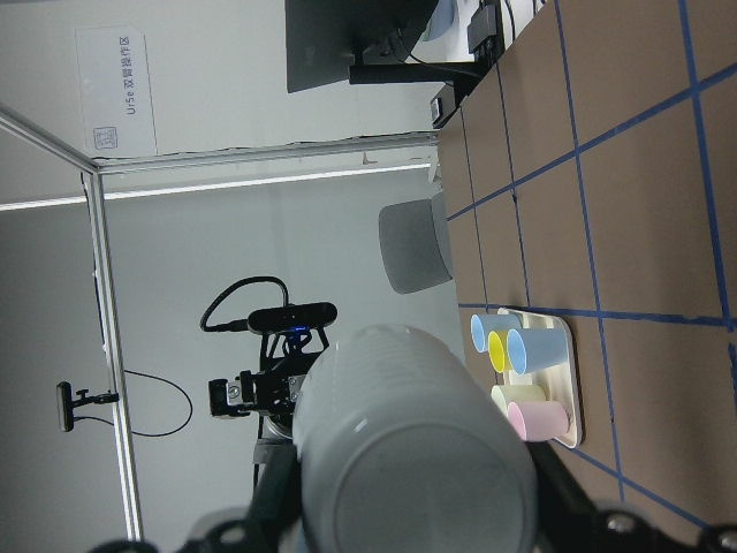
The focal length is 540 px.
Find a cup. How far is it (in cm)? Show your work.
Pixel: (533, 348)
Opposite edges: (507, 351), (567, 351)
Size in pixels = 567 − 507 = 60 px
Real size ≈ 9.9 cm
Depth = focal length × real size / size in pixels = 540 × 9.9 / 60 = 89.1 cm
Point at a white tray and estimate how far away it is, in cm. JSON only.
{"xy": [559, 379], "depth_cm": 91.7}
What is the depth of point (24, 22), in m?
2.486
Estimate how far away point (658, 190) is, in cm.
61.6
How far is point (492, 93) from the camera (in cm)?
106.3
